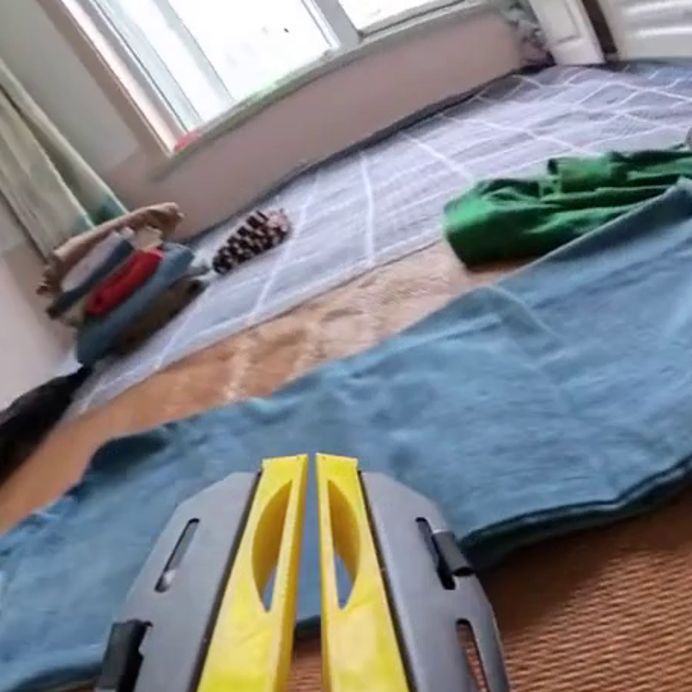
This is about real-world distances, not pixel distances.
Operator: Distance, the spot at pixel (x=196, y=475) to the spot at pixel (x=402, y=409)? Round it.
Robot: 27 cm
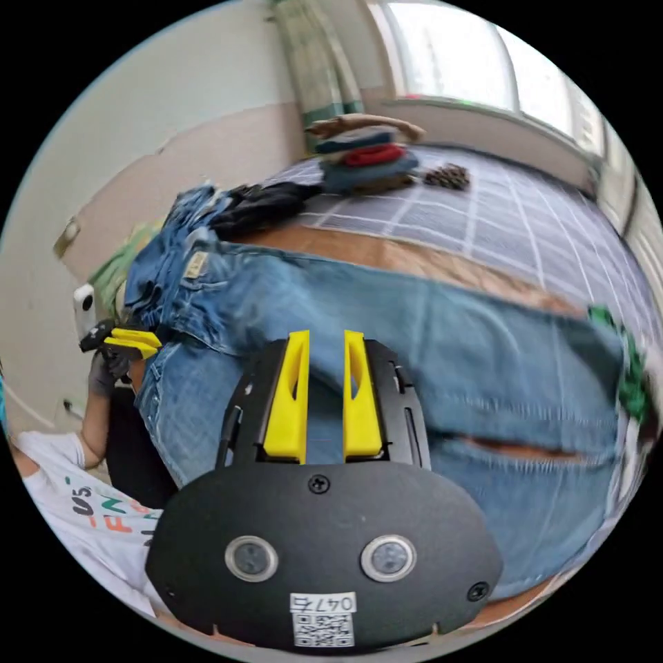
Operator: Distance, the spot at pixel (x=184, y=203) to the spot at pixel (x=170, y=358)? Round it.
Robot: 91 cm
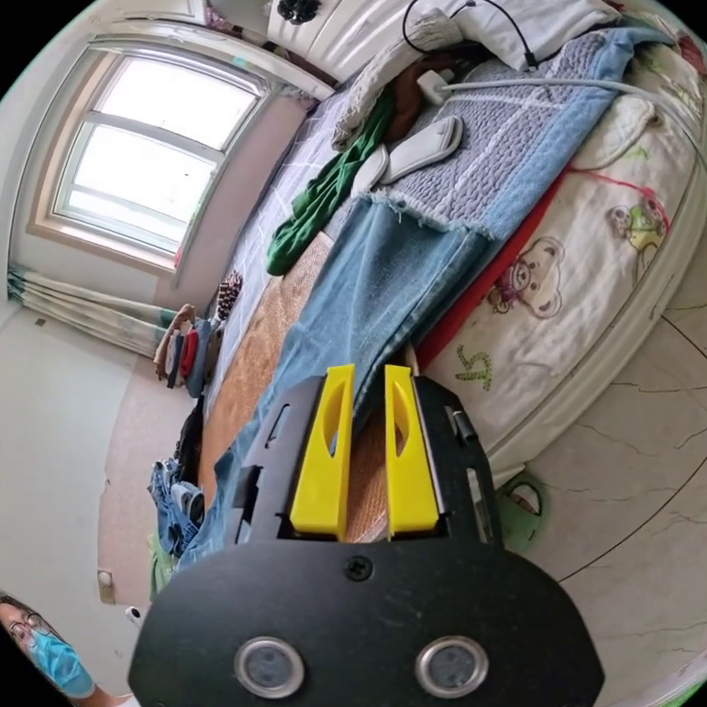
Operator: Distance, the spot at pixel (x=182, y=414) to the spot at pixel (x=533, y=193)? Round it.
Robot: 370 cm
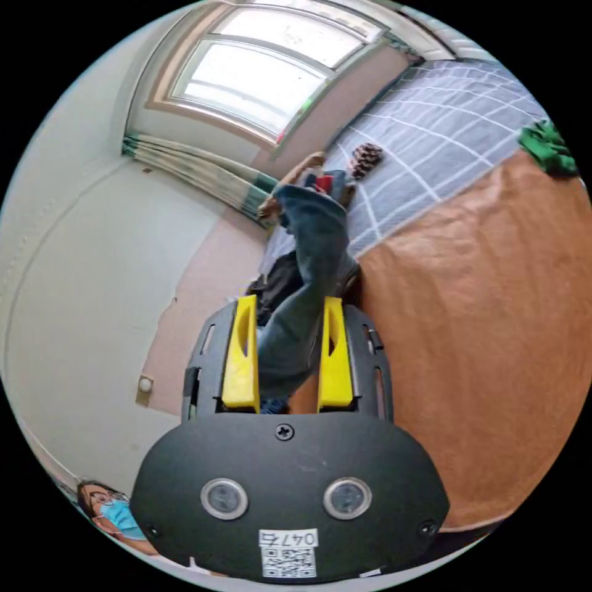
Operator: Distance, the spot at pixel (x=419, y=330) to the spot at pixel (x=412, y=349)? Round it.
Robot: 6 cm
